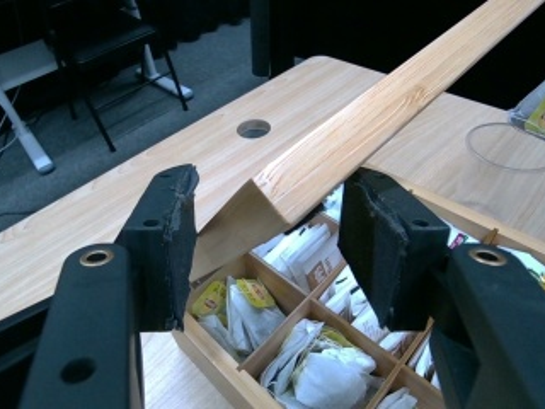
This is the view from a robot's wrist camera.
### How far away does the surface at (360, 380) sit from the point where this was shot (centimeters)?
Approximately 23.2 cm.

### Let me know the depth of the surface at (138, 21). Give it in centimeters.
Approximately 156.5 cm.

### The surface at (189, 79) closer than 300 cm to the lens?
Yes.

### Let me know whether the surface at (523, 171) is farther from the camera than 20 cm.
Yes.

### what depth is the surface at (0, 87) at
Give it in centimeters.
Approximately 143.3 cm.

